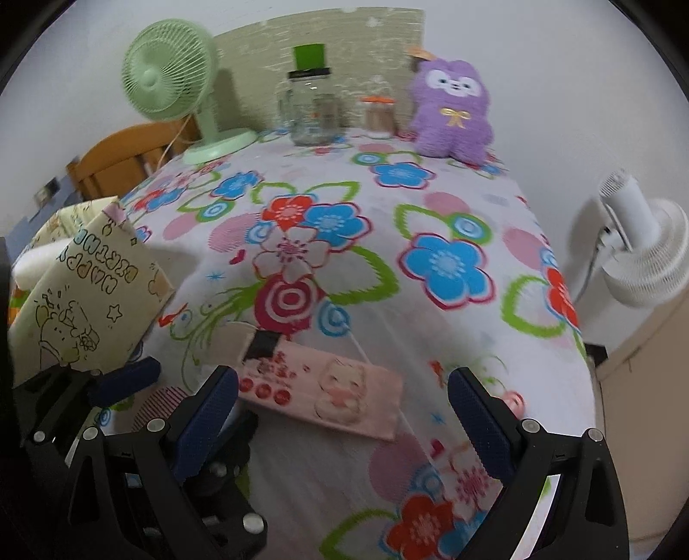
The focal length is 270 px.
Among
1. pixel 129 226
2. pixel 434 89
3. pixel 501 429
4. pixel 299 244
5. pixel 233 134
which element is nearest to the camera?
pixel 501 429

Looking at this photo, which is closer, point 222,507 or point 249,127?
point 222,507

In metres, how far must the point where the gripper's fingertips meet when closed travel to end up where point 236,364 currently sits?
0.060

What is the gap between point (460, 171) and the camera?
1.052 ft

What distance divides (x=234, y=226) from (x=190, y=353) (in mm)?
144

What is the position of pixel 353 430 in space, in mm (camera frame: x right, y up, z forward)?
(6, -66, 118)

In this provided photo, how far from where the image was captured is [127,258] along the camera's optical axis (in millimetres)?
138

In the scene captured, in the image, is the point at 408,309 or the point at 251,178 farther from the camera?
the point at 251,178

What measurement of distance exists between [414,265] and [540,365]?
0.121 meters

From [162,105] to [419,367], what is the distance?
531mm

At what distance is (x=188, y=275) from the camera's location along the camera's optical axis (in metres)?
0.206

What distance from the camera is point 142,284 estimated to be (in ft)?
0.509

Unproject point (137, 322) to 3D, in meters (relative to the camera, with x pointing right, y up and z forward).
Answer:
(-0.153, -0.020, 0.155)

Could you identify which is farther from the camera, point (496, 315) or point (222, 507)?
point (496, 315)

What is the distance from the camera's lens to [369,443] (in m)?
0.119

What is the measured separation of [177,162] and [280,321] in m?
0.530

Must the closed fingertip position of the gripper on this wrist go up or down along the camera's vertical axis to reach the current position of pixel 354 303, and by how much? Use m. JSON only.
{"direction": "up", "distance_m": 0.031}

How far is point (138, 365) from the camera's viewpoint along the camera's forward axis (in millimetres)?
122

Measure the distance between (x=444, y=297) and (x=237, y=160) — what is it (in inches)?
15.73

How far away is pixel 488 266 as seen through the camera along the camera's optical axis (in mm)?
197

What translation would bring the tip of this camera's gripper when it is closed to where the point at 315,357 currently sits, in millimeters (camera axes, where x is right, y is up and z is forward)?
(-16, 3, 10)

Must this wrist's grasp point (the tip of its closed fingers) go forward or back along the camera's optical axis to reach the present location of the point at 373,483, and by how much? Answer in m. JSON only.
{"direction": "back", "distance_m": 0.024}

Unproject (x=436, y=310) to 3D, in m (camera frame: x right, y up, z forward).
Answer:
(0.063, -0.010, 0.171)

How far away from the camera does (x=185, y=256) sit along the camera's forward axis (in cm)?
22.4

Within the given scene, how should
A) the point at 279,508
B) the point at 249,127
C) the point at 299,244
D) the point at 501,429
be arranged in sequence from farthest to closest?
1. the point at 249,127
2. the point at 299,244
3. the point at 279,508
4. the point at 501,429

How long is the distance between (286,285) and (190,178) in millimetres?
338

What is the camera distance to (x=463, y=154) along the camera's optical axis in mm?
333
